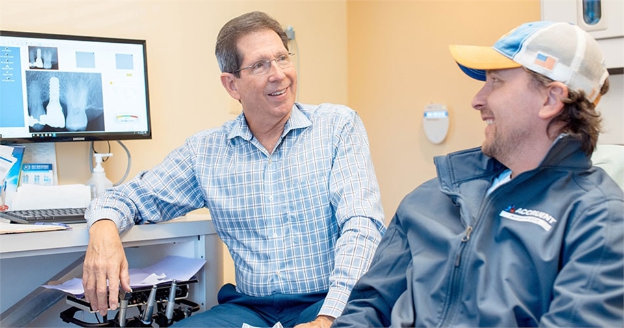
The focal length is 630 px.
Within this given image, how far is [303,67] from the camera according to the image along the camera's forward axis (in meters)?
2.82

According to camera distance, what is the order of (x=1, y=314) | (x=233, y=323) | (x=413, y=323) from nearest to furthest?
(x=413, y=323) → (x=233, y=323) → (x=1, y=314)

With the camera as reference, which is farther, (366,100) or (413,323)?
(366,100)

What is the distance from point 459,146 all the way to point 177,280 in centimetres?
127

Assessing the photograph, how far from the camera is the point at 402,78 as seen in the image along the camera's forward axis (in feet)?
8.85

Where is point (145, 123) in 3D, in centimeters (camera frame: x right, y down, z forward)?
(-56, -14, 212)

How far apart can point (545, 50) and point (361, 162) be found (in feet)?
1.99

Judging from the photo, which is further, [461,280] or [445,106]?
[445,106]

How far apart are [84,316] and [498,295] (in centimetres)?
146

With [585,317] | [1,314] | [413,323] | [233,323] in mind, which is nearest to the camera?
[585,317]

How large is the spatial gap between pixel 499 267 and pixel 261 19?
1.00 m

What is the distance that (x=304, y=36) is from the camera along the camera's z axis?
2.81 meters

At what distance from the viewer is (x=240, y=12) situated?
8.55 feet

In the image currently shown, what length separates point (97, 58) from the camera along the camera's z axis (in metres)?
2.03

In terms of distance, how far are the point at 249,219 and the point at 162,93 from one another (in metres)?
0.89

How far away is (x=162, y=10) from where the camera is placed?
2.39 m

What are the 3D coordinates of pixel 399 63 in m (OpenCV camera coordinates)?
(0.37, -0.43, 2.71)

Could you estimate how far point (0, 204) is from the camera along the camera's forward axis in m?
1.89

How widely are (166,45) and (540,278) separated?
1.75 meters

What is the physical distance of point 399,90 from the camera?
8.91 ft

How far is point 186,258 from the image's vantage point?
1861 millimetres

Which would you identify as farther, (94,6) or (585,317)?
(94,6)

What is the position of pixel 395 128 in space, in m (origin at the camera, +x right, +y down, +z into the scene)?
(0.36, -0.15, 2.75)
